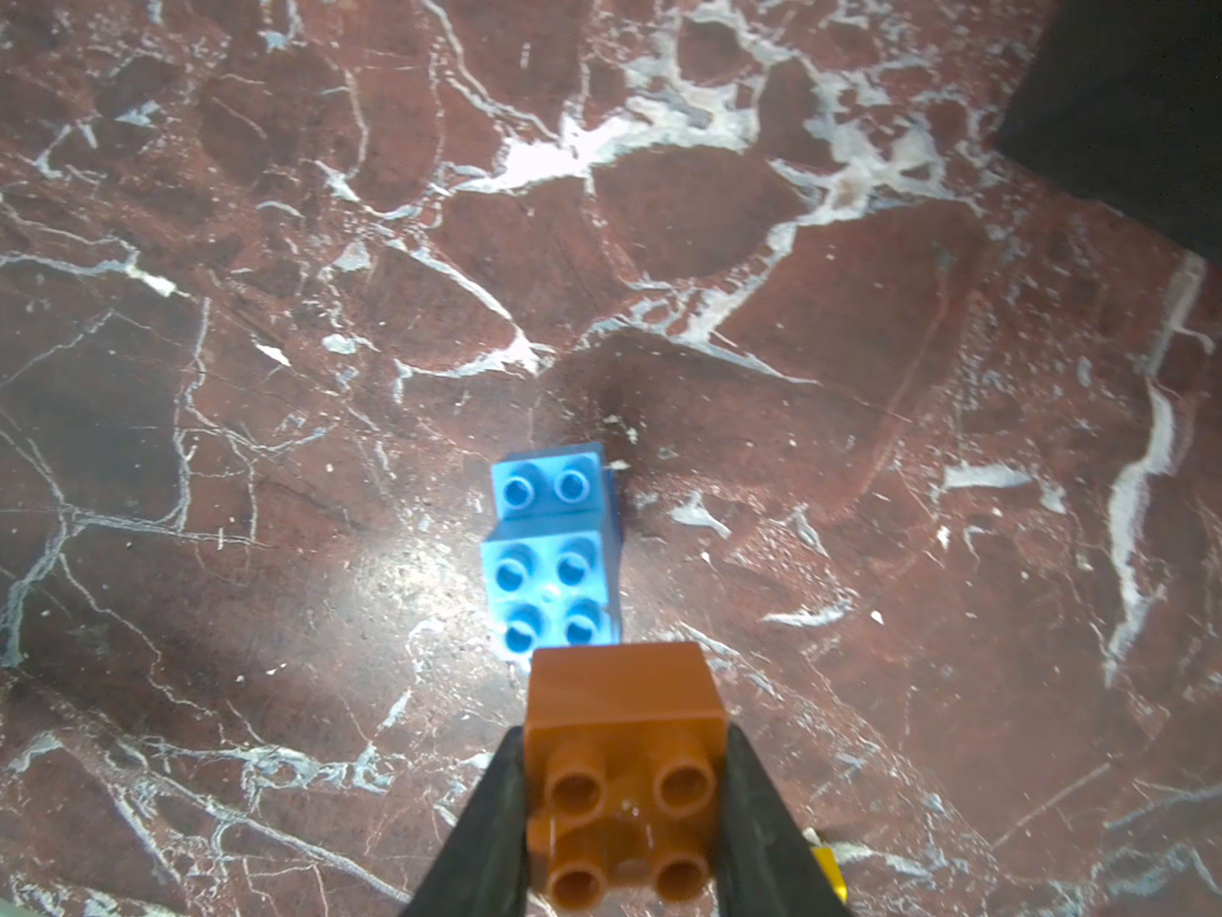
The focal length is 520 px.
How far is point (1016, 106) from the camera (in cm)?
17.5
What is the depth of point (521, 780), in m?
0.079
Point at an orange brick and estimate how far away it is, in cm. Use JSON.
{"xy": [624, 718], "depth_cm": 7.8}
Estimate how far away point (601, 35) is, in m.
0.185
